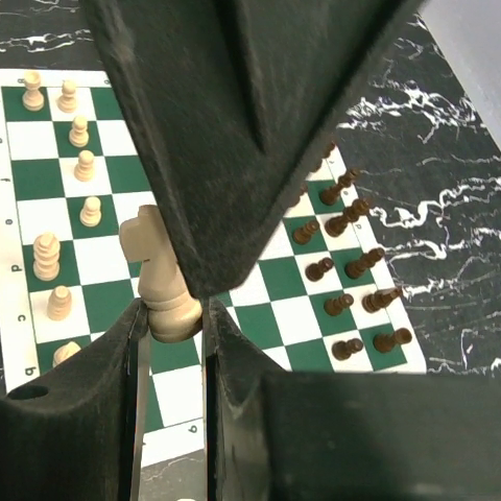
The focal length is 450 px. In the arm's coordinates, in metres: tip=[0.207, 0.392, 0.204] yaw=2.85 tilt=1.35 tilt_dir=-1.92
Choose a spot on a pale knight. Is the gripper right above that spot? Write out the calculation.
Pale knight: at (158, 273)
Where the gripper would land: (176, 308)
Gap right in the picture: about -0.011 m
Gap up in the picture: about -0.001 m
Picture right, in the arm's axes = (cos(yaw), sin(yaw)) = (cos(2.85), sin(2.85)) = (-0.958, 0.287)
Picture up, in the arm's axes = (-sin(yaw), cos(yaw)) = (-0.287, -0.958)
Move = gap right * picture right + gap up * picture up = -0.011 * (-0.958, 0.287) + (-0.001) * (-0.287, -0.958) = (0.011, -0.002) m
Target = tip + move = (0.207, 0.392) + (0.011, -0.002) = (0.218, 0.390) m
Length of the move = sqrt(0.011^2 + (-0.002)^2) = 0.011 m
Lined up (within 0.02 m)? 0.011 < 0.02, so yes
